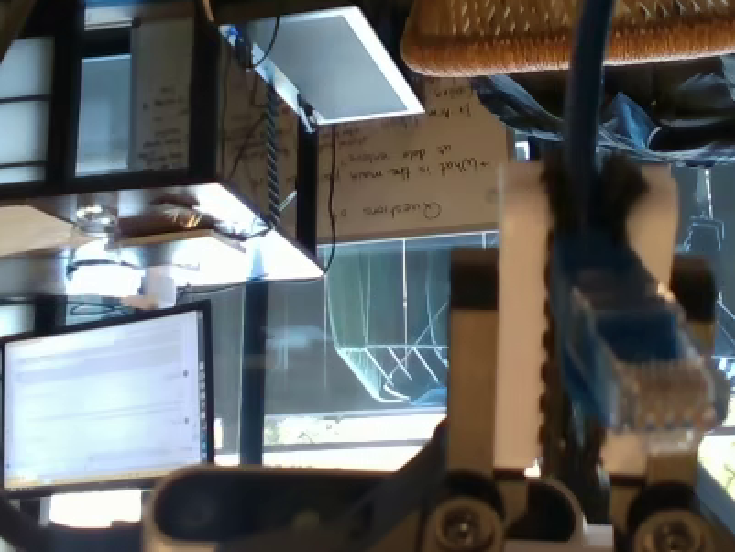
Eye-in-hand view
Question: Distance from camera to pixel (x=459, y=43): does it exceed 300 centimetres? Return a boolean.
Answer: False

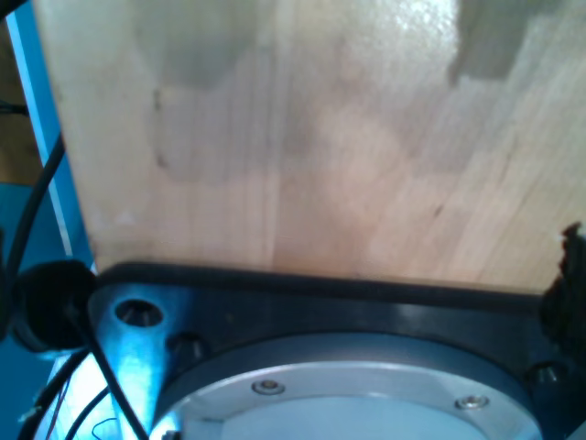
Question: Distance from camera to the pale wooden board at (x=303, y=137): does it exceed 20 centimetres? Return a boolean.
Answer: False

